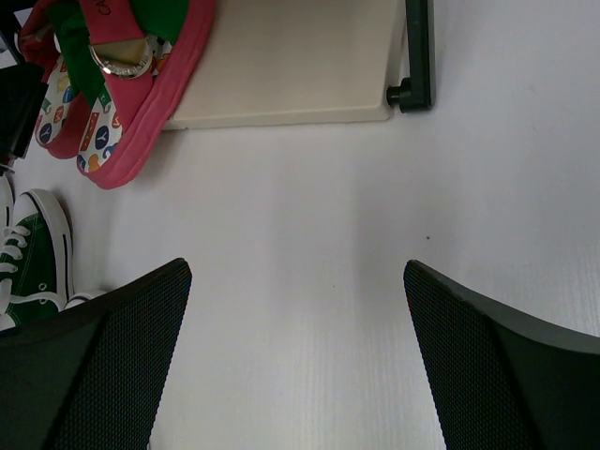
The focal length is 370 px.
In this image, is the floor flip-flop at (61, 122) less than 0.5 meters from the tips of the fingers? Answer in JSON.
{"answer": true}
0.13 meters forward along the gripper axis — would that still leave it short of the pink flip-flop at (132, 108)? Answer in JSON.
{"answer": true}
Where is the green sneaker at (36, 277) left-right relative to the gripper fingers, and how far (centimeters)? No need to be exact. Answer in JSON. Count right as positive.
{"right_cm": -32}
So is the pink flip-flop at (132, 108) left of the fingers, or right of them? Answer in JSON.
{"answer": "left"}
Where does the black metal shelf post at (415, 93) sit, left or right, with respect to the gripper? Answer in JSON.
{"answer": "right"}
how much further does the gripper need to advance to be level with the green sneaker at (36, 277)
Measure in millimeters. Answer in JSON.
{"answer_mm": 149}
